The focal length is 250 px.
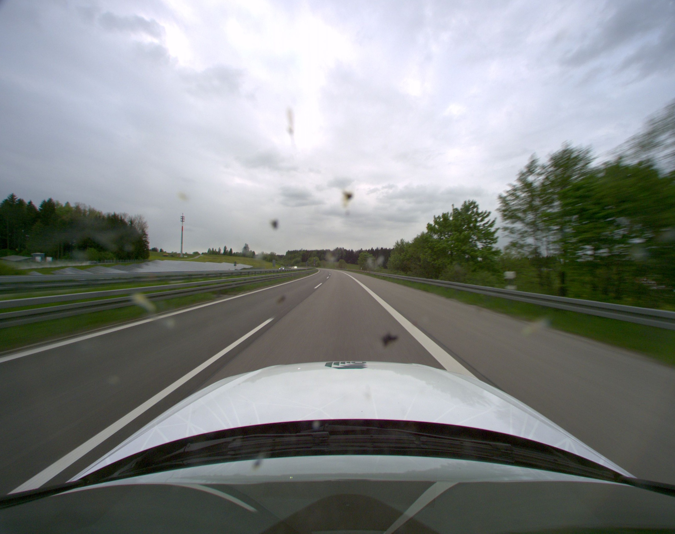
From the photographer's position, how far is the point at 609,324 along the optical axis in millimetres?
5310

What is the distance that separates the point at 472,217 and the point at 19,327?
3293cm

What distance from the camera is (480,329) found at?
19.7 ft

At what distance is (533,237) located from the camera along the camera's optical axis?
21.8 meters

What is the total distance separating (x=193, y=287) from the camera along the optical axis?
11.7m

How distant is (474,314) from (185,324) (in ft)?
28.4

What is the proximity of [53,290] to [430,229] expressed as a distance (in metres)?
33.5

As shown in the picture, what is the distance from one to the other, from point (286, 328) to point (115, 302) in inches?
224

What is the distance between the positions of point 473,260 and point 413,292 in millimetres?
17762

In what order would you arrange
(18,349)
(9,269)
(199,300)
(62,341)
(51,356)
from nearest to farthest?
(51,356) → (18,349) → (62,341) → (199,300) → (9,269)

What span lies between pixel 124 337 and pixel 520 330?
9297 mm

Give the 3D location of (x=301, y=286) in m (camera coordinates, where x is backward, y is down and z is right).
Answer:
(-21.64, 1.77, -3.51)

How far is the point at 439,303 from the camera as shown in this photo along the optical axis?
10.2 m

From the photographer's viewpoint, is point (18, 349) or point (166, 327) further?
point (166, 327)

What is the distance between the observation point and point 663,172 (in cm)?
951

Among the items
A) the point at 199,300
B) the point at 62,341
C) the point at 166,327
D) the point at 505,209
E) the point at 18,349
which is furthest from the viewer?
the point at 505,209

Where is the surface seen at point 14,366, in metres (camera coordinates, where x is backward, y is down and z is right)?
(-4.10, 1.62, -5.31)

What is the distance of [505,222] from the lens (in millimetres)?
18562

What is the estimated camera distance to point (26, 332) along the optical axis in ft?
17.3

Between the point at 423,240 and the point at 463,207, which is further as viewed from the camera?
the point at 423,240

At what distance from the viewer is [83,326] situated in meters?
6.34

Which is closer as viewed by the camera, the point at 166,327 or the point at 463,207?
the point at 166,327

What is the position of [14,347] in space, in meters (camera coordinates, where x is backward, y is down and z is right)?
(-4.98, 1.59, -6.45)
